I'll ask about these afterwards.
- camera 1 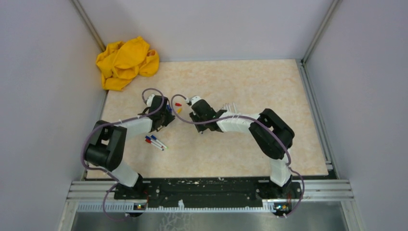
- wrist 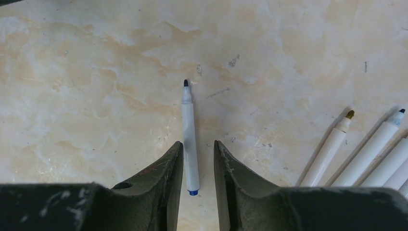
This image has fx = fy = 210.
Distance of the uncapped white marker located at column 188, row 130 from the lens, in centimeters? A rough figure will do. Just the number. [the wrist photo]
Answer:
16
